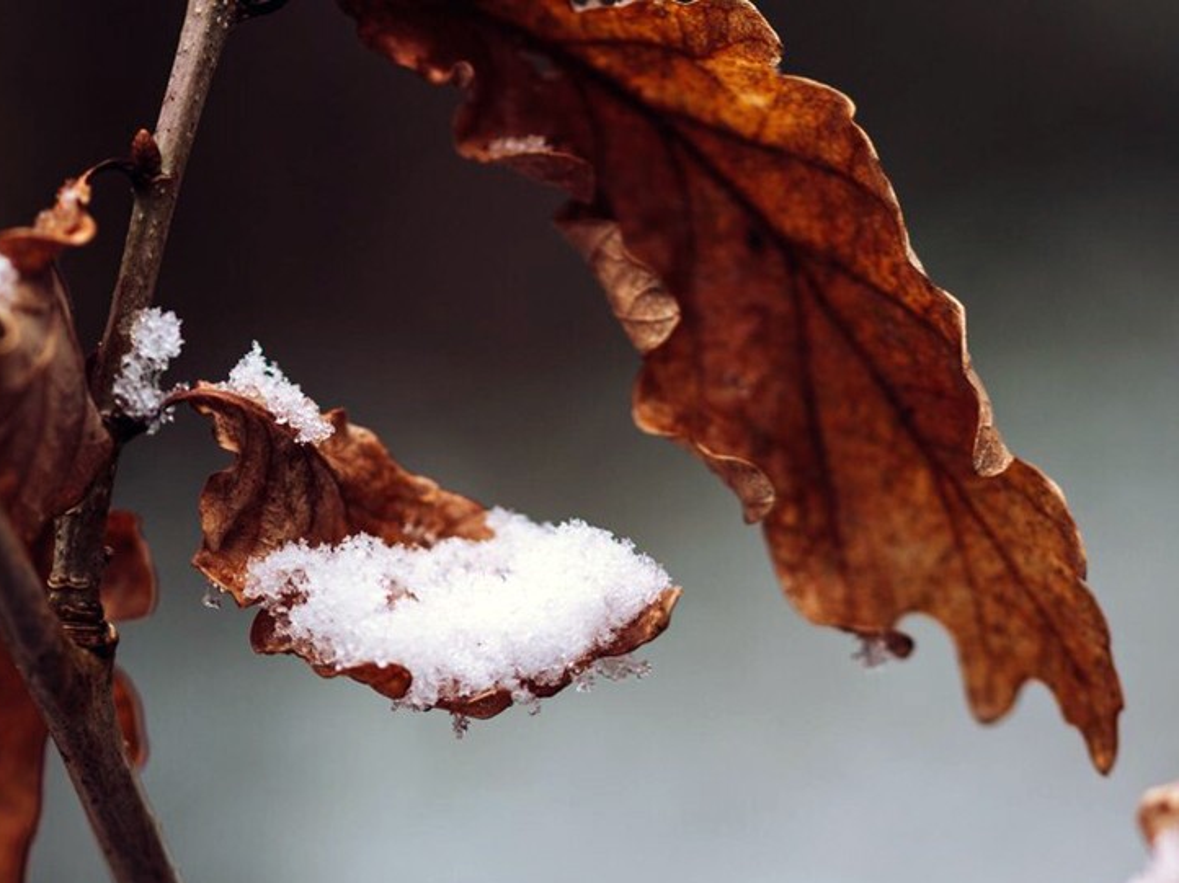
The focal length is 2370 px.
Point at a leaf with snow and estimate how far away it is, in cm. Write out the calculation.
Position in the image: (410, 568)
Edges: (204, 490), (626, 652)
Span in the image = sqrt((626 - 204)**2 + (652 - 490)**2) = 452 px
Physical span ~ 4.4 cm
Distance = focal length * physical span / span in the image = 2370 * 4.4 / 452 = 23.1 cm
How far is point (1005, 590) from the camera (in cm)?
26.1
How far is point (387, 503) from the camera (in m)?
0.247
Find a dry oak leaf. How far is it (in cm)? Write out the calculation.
Position in the image: (374, 511)
Edges: (173, 399), (590, 668)
Span in the image = sqrt((590 - 173)**2 + (668 - 399)**2) = 496 px
Physical span ~ 4.9 cm
Distance = focal length * physical span / span in the image = 2370 * 4.9 / 496 = 23.4 cm
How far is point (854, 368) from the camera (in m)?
0.263
